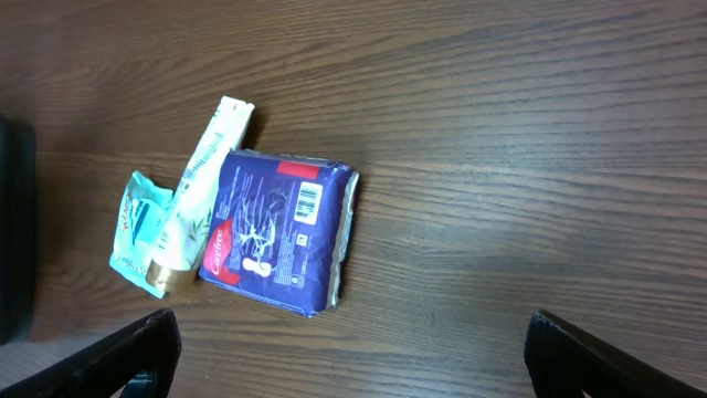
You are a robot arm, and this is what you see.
Estimate the purple pack's real width, not how big it looks in the image. Tell me briefly.
Answer:
Something like 125 mm.
How much distance lies between the purple pack located at (283, 206) and the teal packet located at (146, 198), point to point? Tell me briefly.
Answer:
About 203 mm apart.
closer one? the teal packet / the purple pack
Answer in a sentence.
Answer:
I'd say the purple pack.
